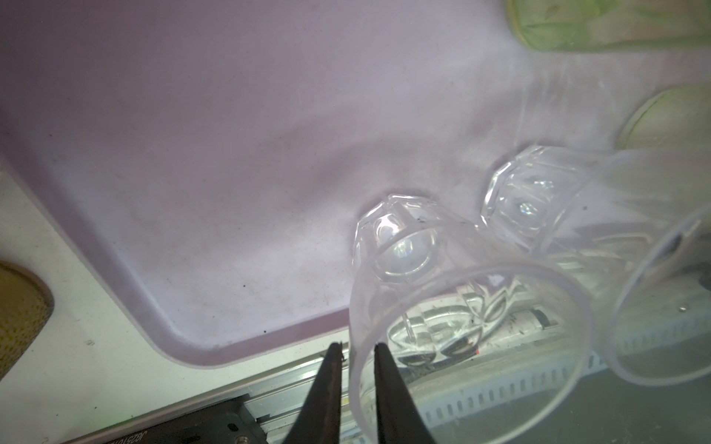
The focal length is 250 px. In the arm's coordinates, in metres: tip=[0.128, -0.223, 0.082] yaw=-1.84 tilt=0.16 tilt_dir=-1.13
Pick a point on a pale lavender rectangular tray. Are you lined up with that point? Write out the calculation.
Pale lavender rectangular tray: pixel (154, 154)
Spot straight below the gripper: (341, 259)
Offset right in the image ≈ -0.094 m
Offset up in the image ≈ 0.064 m
Image right, in the arm's axes = (cos(yaw), sin(yaw)) = (cos(-1.84), sin(-1.84)) = (-0.266, -0.964)
Image up, in the arm's axes = (-sin(yaw), cos(yaw)) = (0.964, -0.266)
Move = offset right × image right + offset up × image up = -0.094 × (-0.266, -0.964) + 0.064 × (0.964, -0.266) = (0.087, 0.074) m
Target = tip + move = (0.128, -0.223) + (0.087, 0.074) = (0.215, -0.149) m
Distance to move = √(0.087² + 0.074²) = 0.114 m
Lined up (within 0.02 m)? 0.114 ≥ 0.02, so no
